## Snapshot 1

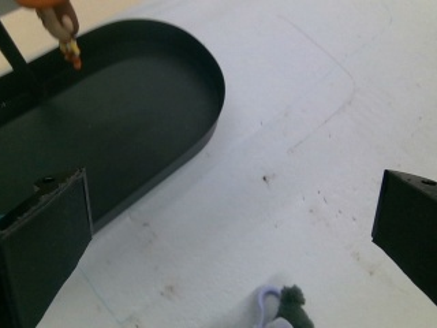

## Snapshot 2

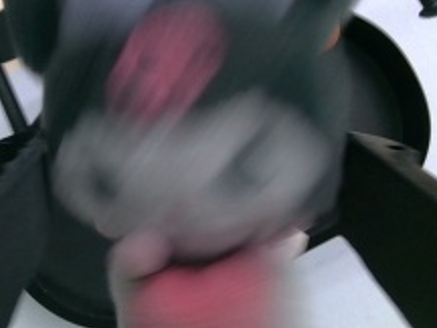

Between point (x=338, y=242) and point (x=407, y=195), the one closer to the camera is point (x=407, y=195).
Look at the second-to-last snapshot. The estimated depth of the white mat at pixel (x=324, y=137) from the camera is 12.0 in.
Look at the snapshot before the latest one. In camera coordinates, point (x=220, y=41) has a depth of 13.0 in.
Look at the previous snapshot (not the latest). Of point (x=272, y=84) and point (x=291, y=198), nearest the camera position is point (x=291, y=198).
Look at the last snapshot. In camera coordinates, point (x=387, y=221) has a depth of 3.6 in.
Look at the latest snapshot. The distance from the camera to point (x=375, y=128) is 13.5 in.
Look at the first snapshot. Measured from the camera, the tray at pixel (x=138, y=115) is 11.0 in away.
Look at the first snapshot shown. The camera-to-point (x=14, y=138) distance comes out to 9.9 in.
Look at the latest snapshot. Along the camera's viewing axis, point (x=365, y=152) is 3.7 in out.
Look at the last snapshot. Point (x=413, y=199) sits 3.3 in from the camera.
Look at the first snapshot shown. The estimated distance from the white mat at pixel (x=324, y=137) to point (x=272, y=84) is 3.1 in.
